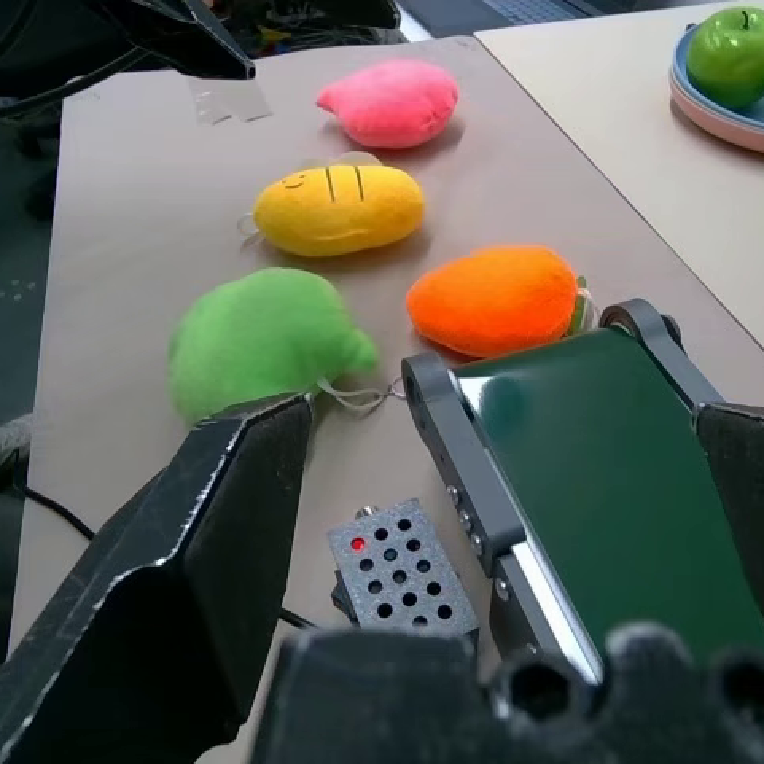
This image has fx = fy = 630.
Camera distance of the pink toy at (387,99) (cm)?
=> Approximately 45.5cm.
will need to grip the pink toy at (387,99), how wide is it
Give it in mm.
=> Roughly 97mm.
